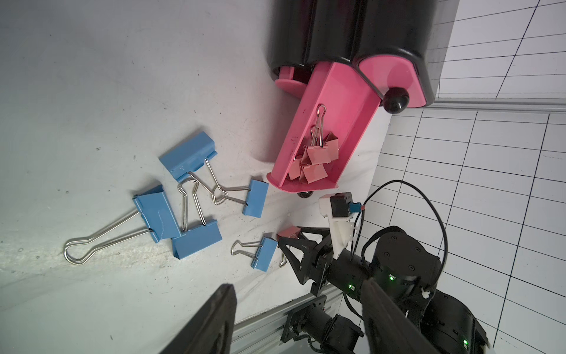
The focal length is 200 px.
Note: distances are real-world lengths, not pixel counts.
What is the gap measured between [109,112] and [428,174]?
2.913 feet

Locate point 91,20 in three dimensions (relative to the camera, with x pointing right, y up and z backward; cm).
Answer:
(-14.5, 10.6, -14.4)

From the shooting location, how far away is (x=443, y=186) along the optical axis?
0.71 meters

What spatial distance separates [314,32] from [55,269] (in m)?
0.31

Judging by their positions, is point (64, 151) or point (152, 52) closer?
point (64, 151)

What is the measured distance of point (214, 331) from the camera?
2.91 inches

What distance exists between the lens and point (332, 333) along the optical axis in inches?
18.48

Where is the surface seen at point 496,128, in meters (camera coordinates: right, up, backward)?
(0.682, 0.154, -0.656)

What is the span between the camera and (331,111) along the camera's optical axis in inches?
12.37

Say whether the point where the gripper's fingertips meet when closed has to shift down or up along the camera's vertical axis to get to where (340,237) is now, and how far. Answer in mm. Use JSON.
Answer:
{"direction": "down", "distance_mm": 32}

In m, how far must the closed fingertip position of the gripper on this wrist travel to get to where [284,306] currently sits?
0.43

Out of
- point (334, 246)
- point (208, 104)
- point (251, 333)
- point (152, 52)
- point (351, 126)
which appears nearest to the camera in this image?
point (152, 52)

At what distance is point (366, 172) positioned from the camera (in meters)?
0.72

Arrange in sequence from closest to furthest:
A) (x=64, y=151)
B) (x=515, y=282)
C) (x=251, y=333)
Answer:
(x=64, y=151) → (x=251, y=333) → (x=515, y=282)

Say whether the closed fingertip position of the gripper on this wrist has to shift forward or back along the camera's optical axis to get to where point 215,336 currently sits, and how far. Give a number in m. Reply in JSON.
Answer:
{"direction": "back", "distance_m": 0.020}

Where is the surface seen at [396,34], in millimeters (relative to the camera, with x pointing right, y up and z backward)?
(93, 118, -175)

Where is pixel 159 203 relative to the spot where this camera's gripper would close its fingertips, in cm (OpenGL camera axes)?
(-12.8, 2.6, -9.8)

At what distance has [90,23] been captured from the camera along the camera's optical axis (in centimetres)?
14.3

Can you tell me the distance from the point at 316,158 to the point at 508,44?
0.62m

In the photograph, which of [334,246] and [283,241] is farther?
[283,241]

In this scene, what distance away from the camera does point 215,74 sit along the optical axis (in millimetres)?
221

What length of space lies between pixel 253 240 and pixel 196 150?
0.18 meters

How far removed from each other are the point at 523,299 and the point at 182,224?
878 mm

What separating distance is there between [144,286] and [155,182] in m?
0.11

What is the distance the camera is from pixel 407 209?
2.519 feet

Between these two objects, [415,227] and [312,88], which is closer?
[312,88]

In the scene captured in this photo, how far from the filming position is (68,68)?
0.14m
